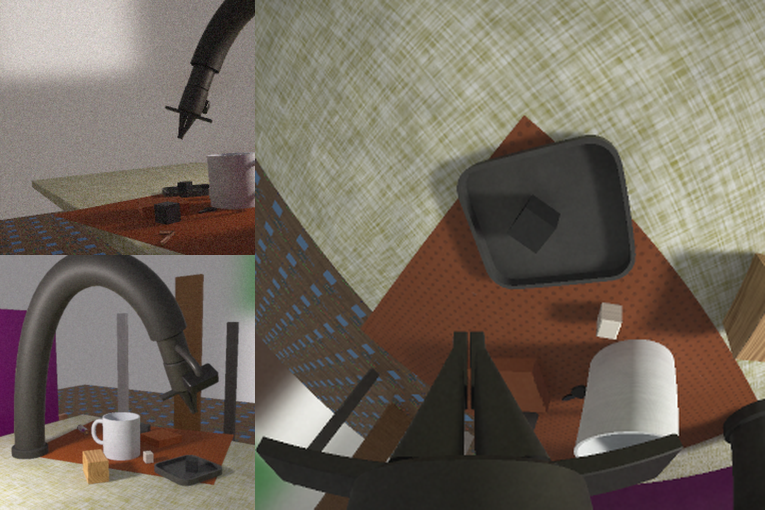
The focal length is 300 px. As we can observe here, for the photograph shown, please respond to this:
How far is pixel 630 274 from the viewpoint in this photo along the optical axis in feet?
0.752

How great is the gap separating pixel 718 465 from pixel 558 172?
22.18 inches

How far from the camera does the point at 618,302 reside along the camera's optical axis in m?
0.245

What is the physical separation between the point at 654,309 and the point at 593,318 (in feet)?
0.183

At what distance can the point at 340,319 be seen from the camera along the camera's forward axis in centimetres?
184.0

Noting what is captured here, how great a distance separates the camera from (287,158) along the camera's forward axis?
26.4cm

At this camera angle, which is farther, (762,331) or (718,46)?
(762,331)

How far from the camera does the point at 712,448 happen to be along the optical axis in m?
0.328

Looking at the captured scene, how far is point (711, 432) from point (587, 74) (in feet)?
1.479

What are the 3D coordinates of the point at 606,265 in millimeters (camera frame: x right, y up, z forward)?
(76, -9, 228)

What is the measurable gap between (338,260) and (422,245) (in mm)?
136

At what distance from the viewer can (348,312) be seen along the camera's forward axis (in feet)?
5.721

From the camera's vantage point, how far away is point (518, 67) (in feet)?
0.562

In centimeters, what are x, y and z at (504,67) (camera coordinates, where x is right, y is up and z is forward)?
(0.1, 12.4, 17.3)

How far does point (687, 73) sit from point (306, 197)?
0.381 m

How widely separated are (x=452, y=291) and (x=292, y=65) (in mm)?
289

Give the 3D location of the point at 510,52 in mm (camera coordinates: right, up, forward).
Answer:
(6, 132, 167)

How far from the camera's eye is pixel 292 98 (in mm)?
219

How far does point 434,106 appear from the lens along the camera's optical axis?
199mm
